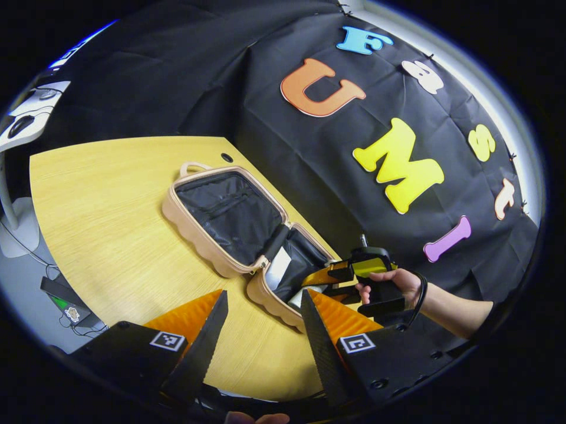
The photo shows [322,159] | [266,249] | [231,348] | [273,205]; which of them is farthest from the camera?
[322,159]

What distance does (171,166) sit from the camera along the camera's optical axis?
0.366 metres

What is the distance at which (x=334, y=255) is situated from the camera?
2.496ft

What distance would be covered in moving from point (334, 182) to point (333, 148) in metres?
0.143

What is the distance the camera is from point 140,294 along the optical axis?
160 millimetres

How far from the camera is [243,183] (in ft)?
1.497

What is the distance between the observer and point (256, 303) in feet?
0.953

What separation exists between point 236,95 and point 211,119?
0.150 metres

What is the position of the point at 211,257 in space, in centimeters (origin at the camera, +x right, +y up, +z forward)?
(-10.5, -7.8, 25.6)

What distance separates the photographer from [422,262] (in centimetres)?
67.2

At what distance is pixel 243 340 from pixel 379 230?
2.191ft

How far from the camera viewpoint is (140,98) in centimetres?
36.7

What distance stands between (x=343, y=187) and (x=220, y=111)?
595mm

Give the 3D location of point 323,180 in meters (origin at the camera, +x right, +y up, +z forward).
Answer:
(0.151, 0.133, 0.676)

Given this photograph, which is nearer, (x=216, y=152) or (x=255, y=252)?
(x=255, y=252)

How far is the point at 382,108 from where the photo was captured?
508mm

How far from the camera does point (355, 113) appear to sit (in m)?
0.544

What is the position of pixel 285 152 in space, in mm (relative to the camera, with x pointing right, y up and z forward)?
(10, 256, 671)

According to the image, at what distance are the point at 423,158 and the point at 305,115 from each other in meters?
0.475

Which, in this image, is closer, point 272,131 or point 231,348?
point 231,348

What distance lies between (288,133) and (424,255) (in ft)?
2.756

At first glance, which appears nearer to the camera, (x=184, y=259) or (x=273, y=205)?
(x=184, y=259)

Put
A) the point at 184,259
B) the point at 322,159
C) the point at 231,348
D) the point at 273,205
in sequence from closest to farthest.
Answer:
the point at 231,348 < the point at 184,259 < the point at 273,205 < the point at 322,159
